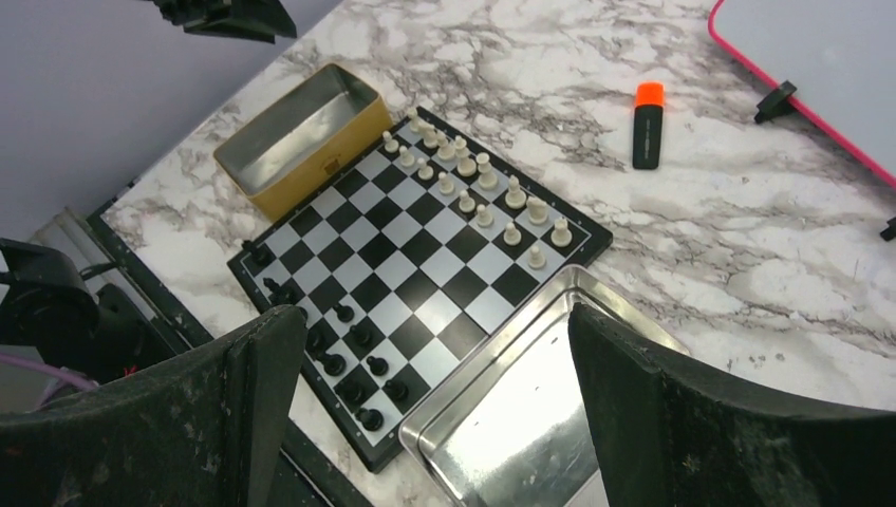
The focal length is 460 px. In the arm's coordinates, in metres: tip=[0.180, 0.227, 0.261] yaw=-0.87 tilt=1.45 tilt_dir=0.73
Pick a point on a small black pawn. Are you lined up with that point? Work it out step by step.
Small black pawn: at (368, 416)
Where the gripper would land if lowered straight down: (518, 450)
Error right in the image ≈ -0.111 m
Error up in the image ≈ 0.025 m
Image right, in the arm's axes = (cos(yaw), sin(yaw)) = (cos(-0.87), sin(-0.87)) = (0.645, -0.764)
Image up, in the arm's axes = (-sin(yaw), cos(yaw)) = (0.764, 0.645)
Move = error right × image right + error up × image up = -0.111 × (0.645, -0.764) + 0.025 × (0.764, 0.645) = (-0.052, 0.101) m
New position = tip + move = (0.180, 0.227) + (-0.052, 0.101) = (0.128, 0.328) m
Distance to move = √((-0.052)² + 0.101²) = 0.114 m
Lined up (within 0.02 m)? 0.114 ≥ 0.02, so no
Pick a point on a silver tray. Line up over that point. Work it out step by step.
Silver tray: at (492, 433)
Where the gripper would land if lowered straight down: (518, 450)
Error right in the image ≈ -0.019 m
Error up in the image ≈ 0.013 m
Image right, in the arm's axes = (cos(yaw), sin(yaw)) = (cos(-0.87), sin(-0.87)) = (0.645, -0.764)
Image up, in the arm's axes = (-sin(yaw), cos(yaw)) = (0.764, 0.645)
Move = error right × image right + error up × image up = -0.019 × (0.645, -0.764) + 0.013 × (0.764, 0.645) = (-0.002, 0.023) m
New position = tip + move = (0.180, 0.227) + (-0.002, 0.023) = (0.178, 0.250) m
Distance to move = √((-0.002)² + 0.023²) = 0.023 m
Lined up to begin with (within 0.02 m)? 0.023 ≥ 0.02, so no
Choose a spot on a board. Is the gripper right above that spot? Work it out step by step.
Board: at (377, 248)
Where the gripper would land if lowered straight down: (518, 450)
Error right in the image ≈ -0.121 m
Error up in the image ≈ 0.188 m
Image right, in the arm's axes = (cos(yaw), sin(yaw)) = (cos(-0.87), sin(-0.87)) = (0.645, -0.764)
Image up, in the arm's axes = (-sin(yaw), cos(yaw)) = (0.764, 0.645)
Move = error right × image right + error up × image up = -0.121 × (0.645, -0.764) + 0.188 × (0.764, 0.645) = (0.066, 0.214) m
New position = tip + move = (0.180, 0.227) + (0.066, 0.214) = (0.246, 0.441) m
Distance to move = √(0.066² + 0.214²) = 0.224 m
Lined up (within 0.02 m)? 0.224 ≥ 0.02, so no
